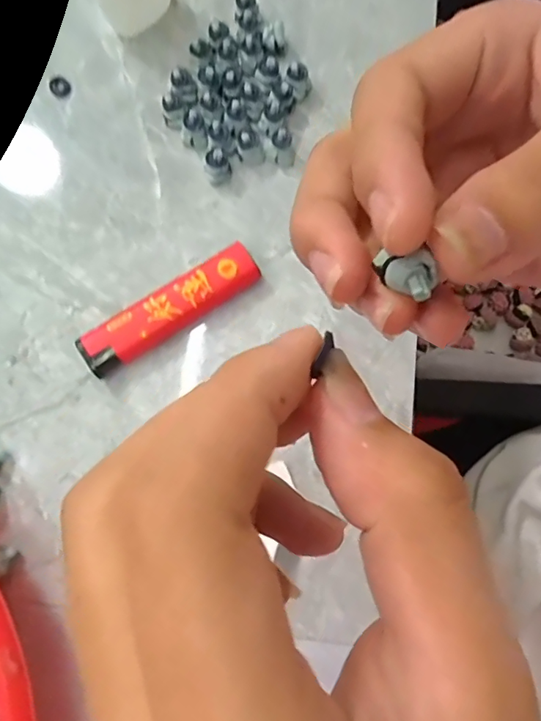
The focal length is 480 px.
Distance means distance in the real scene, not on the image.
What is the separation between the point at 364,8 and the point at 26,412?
0.243 m

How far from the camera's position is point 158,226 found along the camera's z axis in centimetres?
21.1

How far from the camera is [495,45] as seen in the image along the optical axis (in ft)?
0.353

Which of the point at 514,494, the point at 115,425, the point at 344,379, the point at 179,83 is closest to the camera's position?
the point at 344,379

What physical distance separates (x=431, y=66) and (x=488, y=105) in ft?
0.071

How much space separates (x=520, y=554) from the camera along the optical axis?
283 millimetres

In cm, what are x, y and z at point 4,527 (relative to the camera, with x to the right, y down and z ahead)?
(-10.3, 6.5, 18.6)

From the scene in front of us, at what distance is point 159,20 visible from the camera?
23.2 centimetres

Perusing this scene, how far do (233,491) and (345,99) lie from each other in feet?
0.714

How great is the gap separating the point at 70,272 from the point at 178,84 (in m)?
0.096

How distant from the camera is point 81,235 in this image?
0.689ft

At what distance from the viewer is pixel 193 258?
0.208 metres

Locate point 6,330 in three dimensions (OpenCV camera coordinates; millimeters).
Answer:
(-110, -13, 202)

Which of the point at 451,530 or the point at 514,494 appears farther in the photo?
the point at 514,494

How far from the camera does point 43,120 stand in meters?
0.221

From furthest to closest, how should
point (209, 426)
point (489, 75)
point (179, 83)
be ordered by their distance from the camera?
point (179, 83), point (489, 75), point (209, 426)

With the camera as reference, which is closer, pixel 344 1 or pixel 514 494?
pixel 344 1

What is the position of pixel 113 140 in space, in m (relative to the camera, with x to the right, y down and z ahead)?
(-0.071, -0.100, 0.219)

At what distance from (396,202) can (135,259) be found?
148 mm

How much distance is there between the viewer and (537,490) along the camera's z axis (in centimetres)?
29.6

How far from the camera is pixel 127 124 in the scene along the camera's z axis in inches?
8.70

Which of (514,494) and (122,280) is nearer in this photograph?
(122,280)

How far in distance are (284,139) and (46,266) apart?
0.116m
